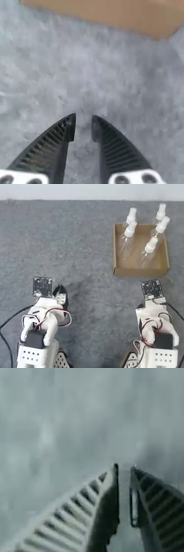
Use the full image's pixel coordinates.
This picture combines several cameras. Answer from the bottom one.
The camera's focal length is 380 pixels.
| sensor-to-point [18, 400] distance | 21.0 cm |
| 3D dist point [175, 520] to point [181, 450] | 9.3 cm |
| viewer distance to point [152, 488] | 11.8 cm |
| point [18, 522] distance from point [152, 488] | 8.3 cm |
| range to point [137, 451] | 19.1 cm |
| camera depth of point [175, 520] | 10.2 cm |
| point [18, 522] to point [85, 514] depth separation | 7.5 cm |
